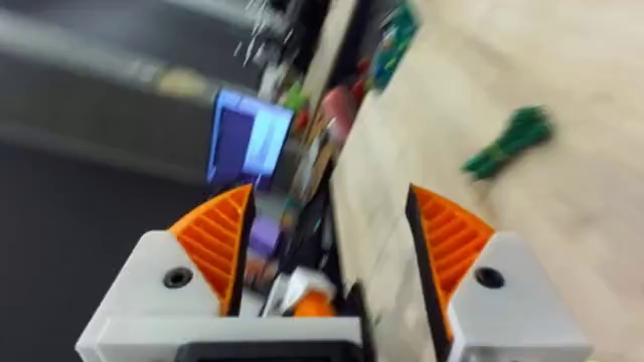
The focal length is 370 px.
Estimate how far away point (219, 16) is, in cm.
288.6
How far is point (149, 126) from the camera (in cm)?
238.3
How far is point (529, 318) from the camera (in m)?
0.099
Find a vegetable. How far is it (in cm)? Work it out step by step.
Pixel: (508, 142)
Endpoints: (464, 170), (547, 115)
Size in the image = sqrt((547 - 464)^2 + (170 - 115)^2) = 100 px
Actual size ≈ 9.9 cm
Depth = focal length * actual size / size in the image = 370 * 9.9 / 100 = 36.6 cm
